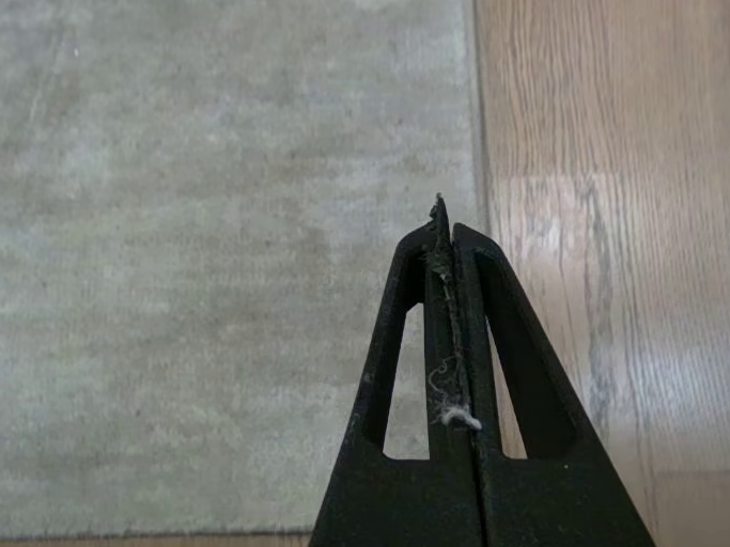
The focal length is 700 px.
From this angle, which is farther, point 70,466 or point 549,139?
point 549,139

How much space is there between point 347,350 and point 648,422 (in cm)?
28.8

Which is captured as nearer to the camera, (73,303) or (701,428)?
(701,428)

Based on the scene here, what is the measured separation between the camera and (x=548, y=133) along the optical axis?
2.297 feet

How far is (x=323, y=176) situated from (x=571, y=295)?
0.883 ft

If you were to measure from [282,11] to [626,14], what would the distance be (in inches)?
14.31

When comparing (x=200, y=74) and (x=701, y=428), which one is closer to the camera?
(x=701, y=428)

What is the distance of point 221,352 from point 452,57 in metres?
0.376

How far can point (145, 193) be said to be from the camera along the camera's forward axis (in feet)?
2.301

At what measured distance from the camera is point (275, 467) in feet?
2.071

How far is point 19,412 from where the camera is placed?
666mm

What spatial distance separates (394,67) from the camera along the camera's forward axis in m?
0.713

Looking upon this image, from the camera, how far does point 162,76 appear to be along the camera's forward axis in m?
0.728

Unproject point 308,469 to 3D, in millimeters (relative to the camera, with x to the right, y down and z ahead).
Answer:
(-51, 177, 627)

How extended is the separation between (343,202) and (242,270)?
0.119 m

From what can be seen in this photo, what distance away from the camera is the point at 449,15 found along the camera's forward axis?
0.722m

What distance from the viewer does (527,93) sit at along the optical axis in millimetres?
711

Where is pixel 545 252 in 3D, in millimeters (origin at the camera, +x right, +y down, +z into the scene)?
(177, -21, 673)

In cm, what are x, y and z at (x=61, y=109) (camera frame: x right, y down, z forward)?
(-31.4, -17.0, 72.7)

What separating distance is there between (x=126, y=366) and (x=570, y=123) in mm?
500

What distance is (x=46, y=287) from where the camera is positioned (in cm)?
68.9
